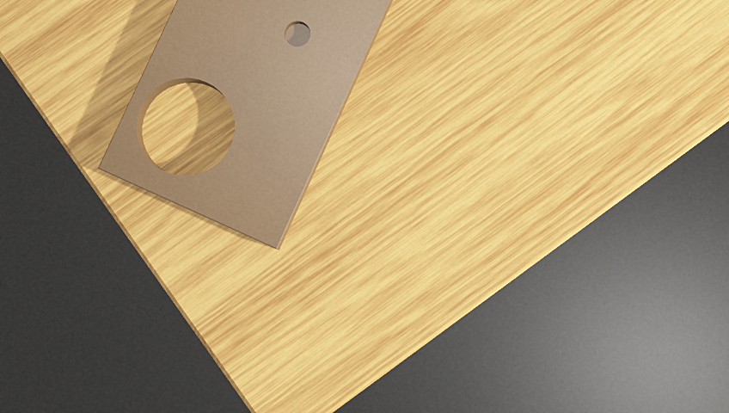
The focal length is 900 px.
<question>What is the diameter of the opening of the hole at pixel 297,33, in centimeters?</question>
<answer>1</answer>
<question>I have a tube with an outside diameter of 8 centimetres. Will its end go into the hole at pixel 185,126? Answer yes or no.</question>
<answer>no</answer>
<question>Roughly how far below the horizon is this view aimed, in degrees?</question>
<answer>86</answer>
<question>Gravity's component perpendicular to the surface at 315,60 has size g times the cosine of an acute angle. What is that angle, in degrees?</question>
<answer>0</answer>
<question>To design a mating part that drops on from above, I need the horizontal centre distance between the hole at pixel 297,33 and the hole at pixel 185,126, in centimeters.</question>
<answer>6</answer>
